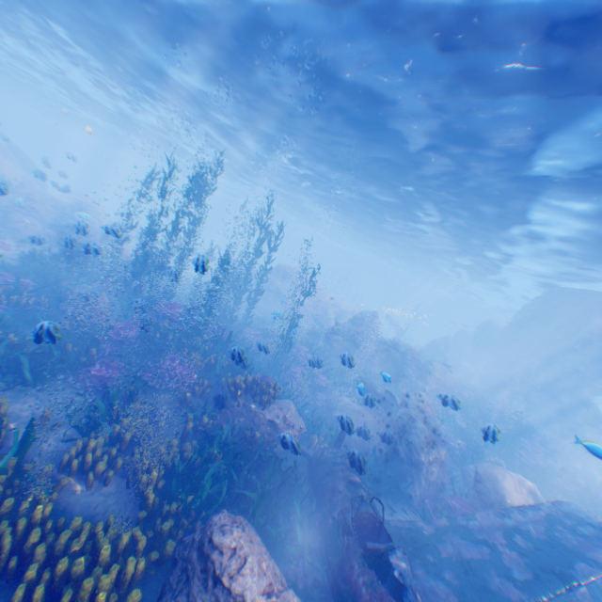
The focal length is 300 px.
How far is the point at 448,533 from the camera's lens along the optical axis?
24.8ft

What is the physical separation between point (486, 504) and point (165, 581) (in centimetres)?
956

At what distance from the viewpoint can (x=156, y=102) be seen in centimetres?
2252

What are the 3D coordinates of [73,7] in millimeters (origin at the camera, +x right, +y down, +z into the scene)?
(-10666, -13802, 14133)

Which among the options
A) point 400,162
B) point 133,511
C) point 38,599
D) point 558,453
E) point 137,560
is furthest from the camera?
point 558,453

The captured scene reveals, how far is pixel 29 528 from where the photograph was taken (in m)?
4.51

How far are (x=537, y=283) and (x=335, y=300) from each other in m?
18.9

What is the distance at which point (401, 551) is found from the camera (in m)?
4.90

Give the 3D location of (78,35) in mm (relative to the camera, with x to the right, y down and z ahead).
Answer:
(-12425, -14842, 16812)

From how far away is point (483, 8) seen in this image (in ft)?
22.8

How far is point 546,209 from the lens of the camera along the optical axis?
47.4 feet

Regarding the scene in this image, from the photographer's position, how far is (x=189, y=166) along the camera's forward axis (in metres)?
43.9

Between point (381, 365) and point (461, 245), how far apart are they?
44.9 feet

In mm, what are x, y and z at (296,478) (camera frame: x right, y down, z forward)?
(-106, 4443, 7543)

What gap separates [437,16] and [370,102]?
4562mm

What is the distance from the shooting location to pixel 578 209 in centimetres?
1335

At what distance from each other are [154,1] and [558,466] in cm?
2930

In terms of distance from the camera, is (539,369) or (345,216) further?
(345,216)

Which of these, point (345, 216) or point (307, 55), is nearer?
point (307, 55)

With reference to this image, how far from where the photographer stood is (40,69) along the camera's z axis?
26.3 m

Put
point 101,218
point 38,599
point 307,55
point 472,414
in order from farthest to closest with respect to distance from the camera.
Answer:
1. point 101,218
2. point 472,414
3. point 307,55
4. point 38,599

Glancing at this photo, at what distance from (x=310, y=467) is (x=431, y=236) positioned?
24.3 metres

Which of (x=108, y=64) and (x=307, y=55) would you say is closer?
(x=307, y=55)
